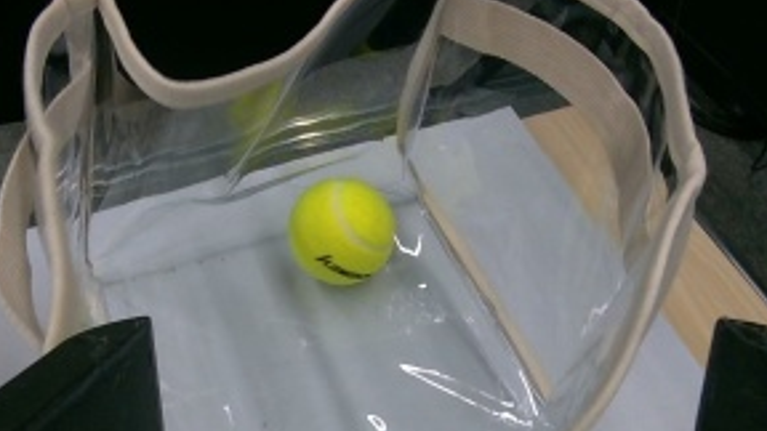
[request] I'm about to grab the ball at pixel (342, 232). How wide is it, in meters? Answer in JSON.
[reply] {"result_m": 0.067}
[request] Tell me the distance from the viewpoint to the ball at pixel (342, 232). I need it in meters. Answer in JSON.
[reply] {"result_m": 0.354}
